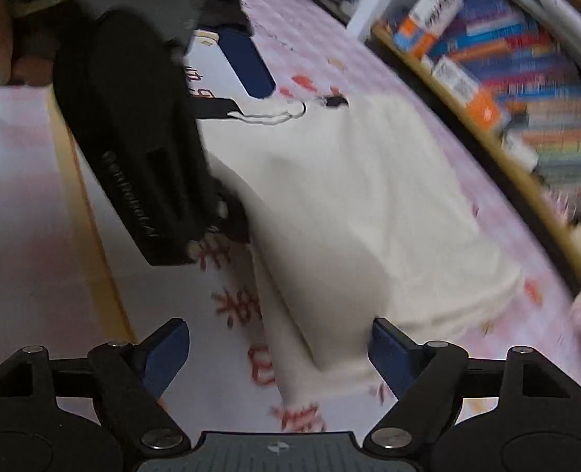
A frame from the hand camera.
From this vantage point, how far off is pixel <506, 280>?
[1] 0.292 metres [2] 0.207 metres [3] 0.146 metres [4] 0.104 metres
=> 1
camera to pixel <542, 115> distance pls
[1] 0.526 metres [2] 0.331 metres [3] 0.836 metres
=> 1
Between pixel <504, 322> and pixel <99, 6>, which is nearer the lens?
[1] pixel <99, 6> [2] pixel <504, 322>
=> 1
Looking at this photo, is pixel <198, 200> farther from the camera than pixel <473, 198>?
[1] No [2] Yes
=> 1
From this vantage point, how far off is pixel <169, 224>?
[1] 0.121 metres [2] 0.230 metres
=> 1
